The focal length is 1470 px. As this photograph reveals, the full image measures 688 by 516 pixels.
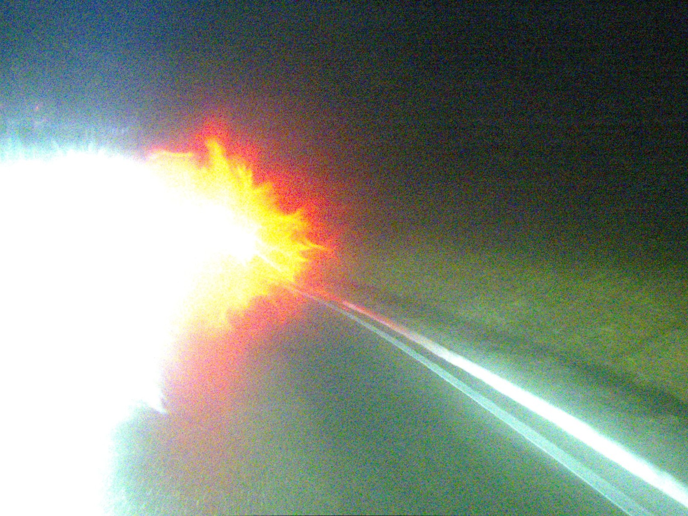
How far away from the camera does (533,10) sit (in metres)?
28.3

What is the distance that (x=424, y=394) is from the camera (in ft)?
43.7

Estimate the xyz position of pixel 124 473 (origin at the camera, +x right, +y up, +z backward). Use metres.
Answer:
(-1.36, -1.32, -9.11)

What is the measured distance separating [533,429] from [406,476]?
2273 millimetres

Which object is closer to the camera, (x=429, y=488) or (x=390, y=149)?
(x=429, y=488)

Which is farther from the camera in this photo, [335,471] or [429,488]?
[335,471]

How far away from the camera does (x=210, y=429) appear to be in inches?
433

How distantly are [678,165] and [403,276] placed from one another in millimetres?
9637

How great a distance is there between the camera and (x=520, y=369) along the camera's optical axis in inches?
550

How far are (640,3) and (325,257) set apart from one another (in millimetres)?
19319

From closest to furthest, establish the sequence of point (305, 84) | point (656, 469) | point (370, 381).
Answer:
1. point (656, 469)
2. point (370, 381)
3. point (305, 84)

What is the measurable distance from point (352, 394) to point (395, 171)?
35.5 meters

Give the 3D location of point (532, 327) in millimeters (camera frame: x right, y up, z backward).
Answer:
(2438, -892, -19070)

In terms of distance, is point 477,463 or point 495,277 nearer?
point 477,463

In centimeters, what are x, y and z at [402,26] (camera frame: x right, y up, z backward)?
(166, 654, -4187)

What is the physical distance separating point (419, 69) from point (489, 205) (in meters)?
11.2

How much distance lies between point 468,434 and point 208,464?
2066mm

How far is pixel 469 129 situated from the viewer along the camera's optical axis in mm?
39386

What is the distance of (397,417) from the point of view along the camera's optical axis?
38.5 ft

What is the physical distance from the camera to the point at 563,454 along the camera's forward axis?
10.1 meters

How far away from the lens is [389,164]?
165ft

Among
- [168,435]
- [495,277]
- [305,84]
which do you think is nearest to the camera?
[168,435]

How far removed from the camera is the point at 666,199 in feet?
71.7
